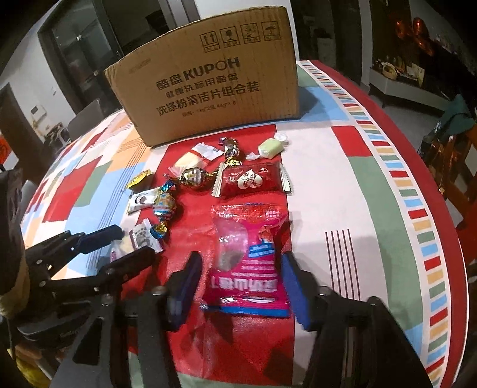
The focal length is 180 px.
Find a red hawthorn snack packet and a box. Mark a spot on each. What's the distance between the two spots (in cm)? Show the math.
Red hawthorn snack packet: pixel (234, 181), depth ≈ 15.6 cm
Box: pixel (217, 72), depth ≈ 16.4 cm
Difference across the image ≈ 12.9 cm
Depth difference = 16.4 − 15.6 = 0.8 cm
Straight-line distance = √(difference across the image² + depth difference²) = √(12.9² + 0.8²) = 12.9 cm
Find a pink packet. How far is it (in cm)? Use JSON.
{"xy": [244, 283], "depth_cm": 10.4}
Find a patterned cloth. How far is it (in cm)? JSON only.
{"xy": [370, 228], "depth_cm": 12.0}
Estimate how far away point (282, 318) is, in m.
0.10
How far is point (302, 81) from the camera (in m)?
0.30
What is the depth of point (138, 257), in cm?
12.6
